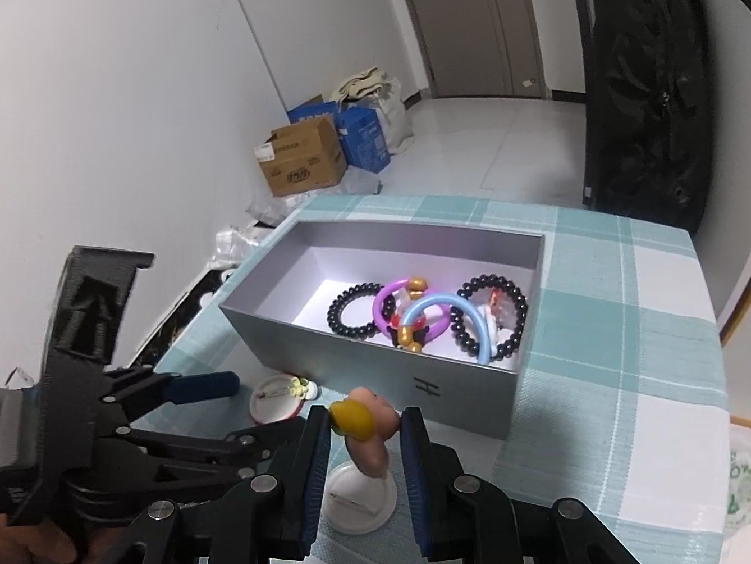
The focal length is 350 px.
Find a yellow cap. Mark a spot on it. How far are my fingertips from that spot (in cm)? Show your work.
Where the fingertips would meet: at (368, 422), depth ≈ 12.9 cm
Yellow cap: at (353, 419), depth ≈ 11.2 cm
Forward = object depth - fingertip depth = 11.2 - 12.9 = -1.7 cm
Right of the fingertips ≈ -0.5 cm
Down from the fingertips ≈ -0.6 cm
Total distance = √(forward² + right² + down²) = √((-1.7)² + (-0.5)² + (-0.6)²) = 1.9 cm
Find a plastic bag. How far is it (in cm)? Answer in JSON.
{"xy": [269, 209], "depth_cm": 115.3}
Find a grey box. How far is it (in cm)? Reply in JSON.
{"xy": [278, 305], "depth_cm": 25.7}
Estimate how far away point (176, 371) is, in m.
0.27
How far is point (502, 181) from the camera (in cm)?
112.2
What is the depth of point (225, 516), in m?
0.06
